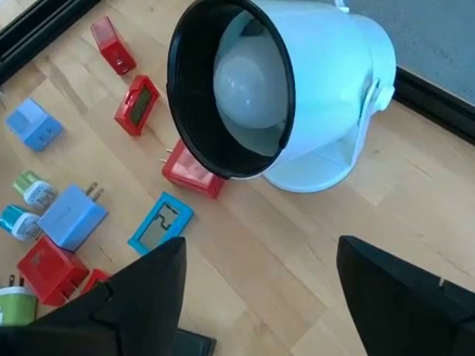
wrist cam up-down from the tool axis to the red block at (52,269) (m; count up as positive) = -0.135
the red block at (52,269) camera distance (m) = 0.343
lateral correction for the blue block at (33,124) (m; use signs: + is right) = -0.255
depth at the blue block at (33,124) (m) = 0.427
the red block at (52,269) lateral offset from the jaws (m; use signs: + is right) = -0.187
